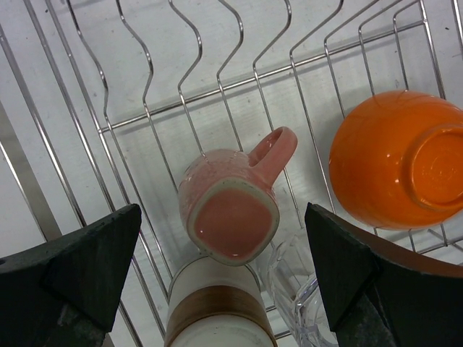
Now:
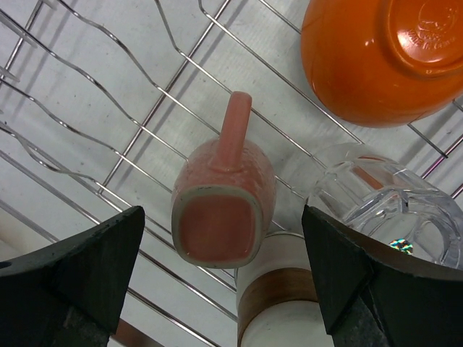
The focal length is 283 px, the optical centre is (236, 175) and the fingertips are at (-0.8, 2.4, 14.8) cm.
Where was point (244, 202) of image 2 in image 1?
[268, 215]
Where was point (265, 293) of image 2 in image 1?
[210, 302]
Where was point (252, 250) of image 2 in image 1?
[250, 255]
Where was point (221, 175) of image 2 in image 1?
[260, 183]
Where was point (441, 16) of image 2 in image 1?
[446, 169]
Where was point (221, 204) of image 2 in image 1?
[250, 205]
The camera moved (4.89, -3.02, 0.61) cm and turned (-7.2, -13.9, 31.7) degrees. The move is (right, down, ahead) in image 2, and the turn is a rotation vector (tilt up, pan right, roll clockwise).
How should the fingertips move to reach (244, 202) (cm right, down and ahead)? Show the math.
Same point in image 1: (268, 215)
Lens distortion: small
With the camera's turn undone = (268, 215) rotated by (7.2, 13.9, -31.7) degrees = (345, 139)
Disparity in x = 345 - 244 = 101 px
Pixels from centre = 345 - 236 = 109 px
Depth = (focal length * move right - pixels from centre * move ahead) / disparity = (283 * 4.89 - 109 * 0.61) / 101 = (1383.87 - 66.49) / 101 = 1317.38 / 101 = 13.0 cm
Right of the camera = (x - centre x) * depth / focal length = (244 - 236) * 13.0 / 283 = 0.4 cm
Down from the camera = (y - centre y) * depth / focal length = (202 - 175) * 13.0 / 283 = 1.2 cm
From the fingertips = (right, down, depth) - fingertips = (0.4, 1.2, 13.0) - (-0.8, 2.4, 14.8) = (1.2, -1.2, -1.8) cm
Between the fingers? no
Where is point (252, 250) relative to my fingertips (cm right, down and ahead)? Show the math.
Same point in image 1: (250, 255)
Lens distortion: small
With the camera's turn undone = (250, 255) rotated by (7.2, 13.9, -31.7) degrees = (349, 184)
Disparity in x = 349 - 252 = 97 px
Pixels from centre = 349 - 236 = 113 px
Depth = (focal length * move right - pixels from centre * move ahead) / disparity = (283 * 4.89 - 113 * 0.61) / 97 = (1383.87 - 68.93) / 97 = 1314.94 / 97 = 13.6 cm
Right of the camera = (x - centre x) * depth / focal length = (252 - 236) * 13.6 / 283 = 0.8 cm
Down from the camera = (y - centre y) * depth / focal length = (250 - 175) * 13.6 / 283 = 3.6 cm
From the fingertips = (right, down, depth) - fingertips = (0.8, 3.6, 13.6) - (-0.8, 2.4, 14.8) = (1.6, 1.2, -1.2) cm
Between the fingers? yes
